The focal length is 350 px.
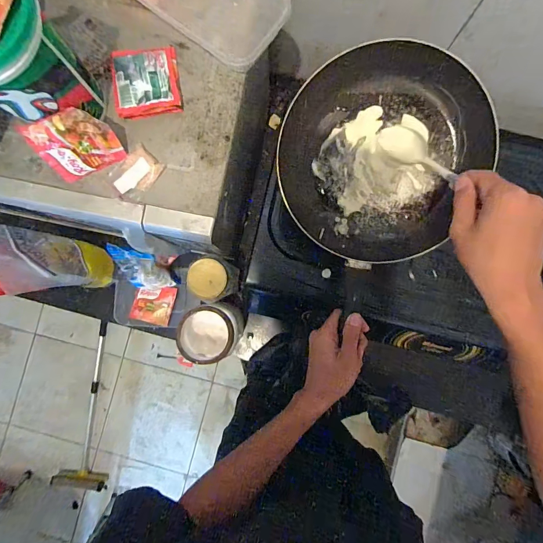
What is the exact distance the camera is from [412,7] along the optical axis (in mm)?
488

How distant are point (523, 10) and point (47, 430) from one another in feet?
6.344

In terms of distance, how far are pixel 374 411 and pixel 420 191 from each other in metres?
0.416

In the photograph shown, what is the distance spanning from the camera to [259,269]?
605mm

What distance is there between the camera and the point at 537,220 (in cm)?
31.2

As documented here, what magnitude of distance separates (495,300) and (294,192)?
0.268m

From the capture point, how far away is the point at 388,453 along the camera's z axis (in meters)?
1.442

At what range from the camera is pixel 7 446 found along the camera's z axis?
4.906ft

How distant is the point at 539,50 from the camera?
512mm

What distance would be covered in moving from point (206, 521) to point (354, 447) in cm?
33.3

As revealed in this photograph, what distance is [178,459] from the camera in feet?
4.698

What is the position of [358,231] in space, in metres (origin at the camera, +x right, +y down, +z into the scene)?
(0.120, -0.055, 0.484)

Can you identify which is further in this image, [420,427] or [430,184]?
[420,427]

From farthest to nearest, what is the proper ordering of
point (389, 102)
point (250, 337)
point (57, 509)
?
point (57, 509), point (250, 337), point (389, 102)

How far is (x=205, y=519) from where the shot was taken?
0.432 m

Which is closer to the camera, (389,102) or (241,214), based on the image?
(389,102)

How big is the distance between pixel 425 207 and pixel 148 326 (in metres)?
0.536

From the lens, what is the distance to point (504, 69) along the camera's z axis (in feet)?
1.801

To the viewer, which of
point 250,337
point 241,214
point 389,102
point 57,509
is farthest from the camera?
point 57,509

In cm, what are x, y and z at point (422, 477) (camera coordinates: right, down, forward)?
(60.1, 81.9, 139.6)

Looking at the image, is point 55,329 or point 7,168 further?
point 55,329

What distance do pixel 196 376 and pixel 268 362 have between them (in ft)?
3.035

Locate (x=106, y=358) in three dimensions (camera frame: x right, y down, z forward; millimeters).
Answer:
(-704, 372, 1496)
